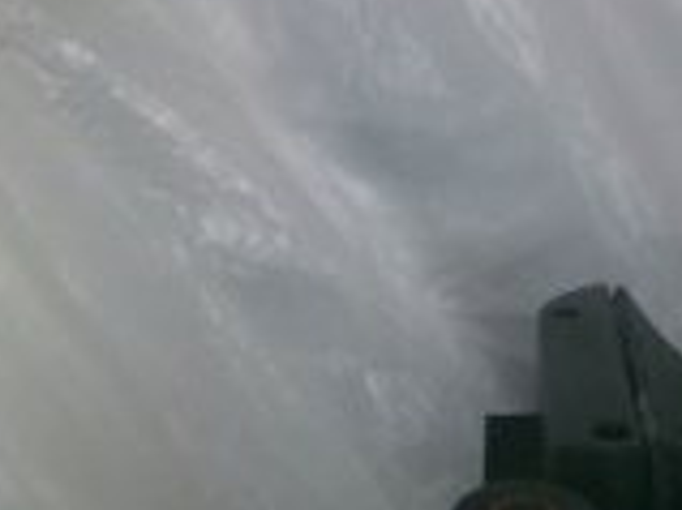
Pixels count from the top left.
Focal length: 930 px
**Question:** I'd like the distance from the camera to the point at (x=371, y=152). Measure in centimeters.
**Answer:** 12.5 cm

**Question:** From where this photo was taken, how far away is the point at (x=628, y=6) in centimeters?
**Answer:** 12.1 cm

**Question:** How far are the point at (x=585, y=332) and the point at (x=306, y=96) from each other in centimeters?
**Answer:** 5.0 cm

